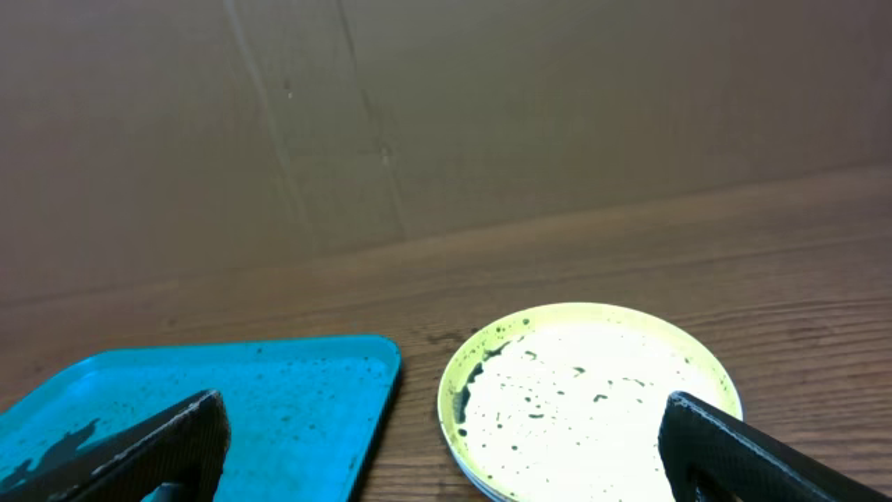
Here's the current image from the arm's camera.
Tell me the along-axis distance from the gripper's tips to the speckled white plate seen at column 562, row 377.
That'd be 18.8 centimeters.
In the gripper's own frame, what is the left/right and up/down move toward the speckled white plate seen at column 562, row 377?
Go 8.6 centimeters to the right and 14.9 centimeters down.
